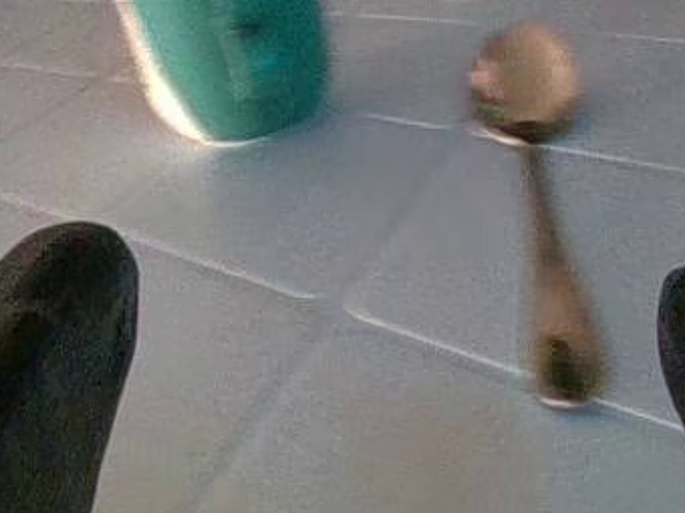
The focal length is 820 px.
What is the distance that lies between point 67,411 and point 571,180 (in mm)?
218

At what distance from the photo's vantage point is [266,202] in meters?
0.289

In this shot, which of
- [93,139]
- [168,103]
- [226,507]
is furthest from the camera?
[93,139]

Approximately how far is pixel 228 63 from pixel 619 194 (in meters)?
0.142

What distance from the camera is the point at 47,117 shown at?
39.6 centimetres

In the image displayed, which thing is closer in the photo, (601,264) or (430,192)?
(601,264)

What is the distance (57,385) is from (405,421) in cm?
12.9

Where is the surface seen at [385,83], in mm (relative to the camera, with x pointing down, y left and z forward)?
(-77, -19, 356)

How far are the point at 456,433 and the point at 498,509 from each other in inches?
0.89

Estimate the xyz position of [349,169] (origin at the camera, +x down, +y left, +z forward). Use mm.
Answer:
(-32, -2, 298)

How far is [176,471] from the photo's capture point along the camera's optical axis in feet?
0.636

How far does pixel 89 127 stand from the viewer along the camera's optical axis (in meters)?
0.374

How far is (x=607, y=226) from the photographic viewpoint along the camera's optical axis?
242 mm

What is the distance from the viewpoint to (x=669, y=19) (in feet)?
1.204

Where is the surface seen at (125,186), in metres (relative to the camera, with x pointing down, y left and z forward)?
(-0.028, 0.086, 0.318)

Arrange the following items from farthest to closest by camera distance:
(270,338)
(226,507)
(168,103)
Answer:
1. (168,103)
2. (270,338)
3. (226,507)

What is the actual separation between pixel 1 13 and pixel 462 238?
1.572 ft

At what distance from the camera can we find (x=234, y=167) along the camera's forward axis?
0.315 meters

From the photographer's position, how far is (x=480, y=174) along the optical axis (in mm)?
279

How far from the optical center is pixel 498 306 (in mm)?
222

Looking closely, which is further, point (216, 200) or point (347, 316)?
point (216, 200)

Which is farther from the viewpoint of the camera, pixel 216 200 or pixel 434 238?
pixel 216 200

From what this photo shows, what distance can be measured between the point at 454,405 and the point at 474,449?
0.015 metres
